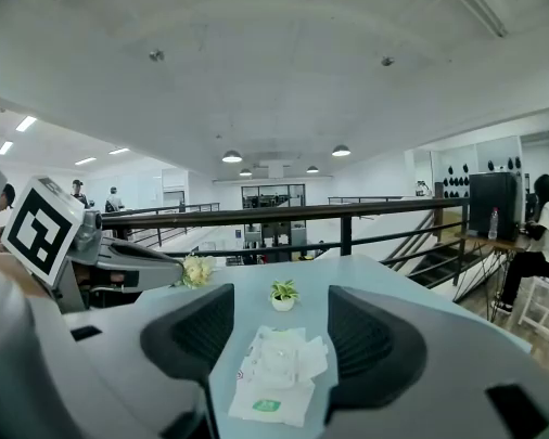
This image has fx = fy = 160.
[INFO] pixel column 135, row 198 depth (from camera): 4.43 m
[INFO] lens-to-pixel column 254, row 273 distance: 0.69 m
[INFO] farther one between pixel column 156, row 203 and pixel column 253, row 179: Pixel column 253, row 179
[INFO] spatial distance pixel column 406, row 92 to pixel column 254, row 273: 4.28 m
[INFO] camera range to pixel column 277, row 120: 4.20 m
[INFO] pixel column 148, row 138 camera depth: 2.69 m
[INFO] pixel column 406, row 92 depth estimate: 2.22 m
